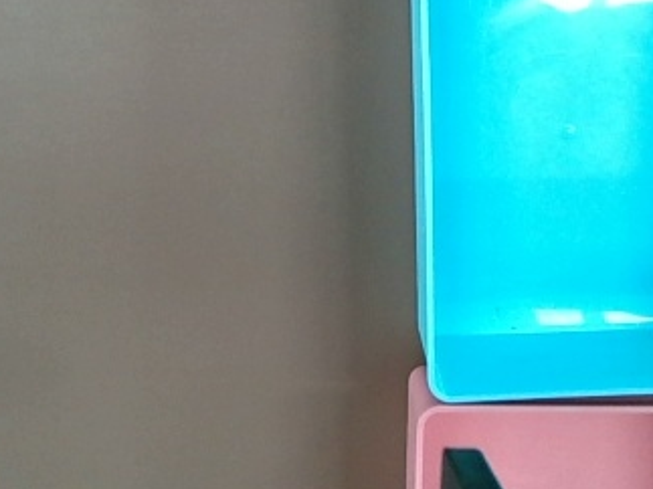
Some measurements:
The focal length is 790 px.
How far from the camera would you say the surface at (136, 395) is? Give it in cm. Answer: 59.8 cm
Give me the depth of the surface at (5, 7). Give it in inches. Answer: 21.2 in
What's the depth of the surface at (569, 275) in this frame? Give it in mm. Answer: 595 mm
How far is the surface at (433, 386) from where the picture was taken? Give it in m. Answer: 0.511 m
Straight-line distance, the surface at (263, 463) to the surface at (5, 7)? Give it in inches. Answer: 15.5 in
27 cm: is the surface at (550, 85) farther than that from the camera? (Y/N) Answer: Y
